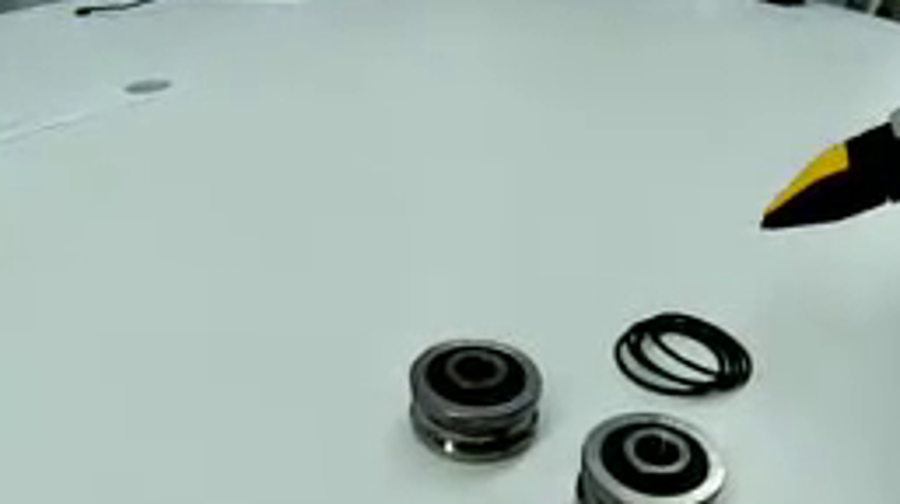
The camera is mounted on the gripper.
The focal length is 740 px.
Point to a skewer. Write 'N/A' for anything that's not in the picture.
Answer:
N/A
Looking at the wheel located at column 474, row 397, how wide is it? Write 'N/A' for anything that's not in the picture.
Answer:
approximately 4.0 cm
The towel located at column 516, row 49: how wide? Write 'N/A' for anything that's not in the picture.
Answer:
N/A
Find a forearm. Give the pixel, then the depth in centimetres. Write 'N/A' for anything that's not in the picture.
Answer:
N/A
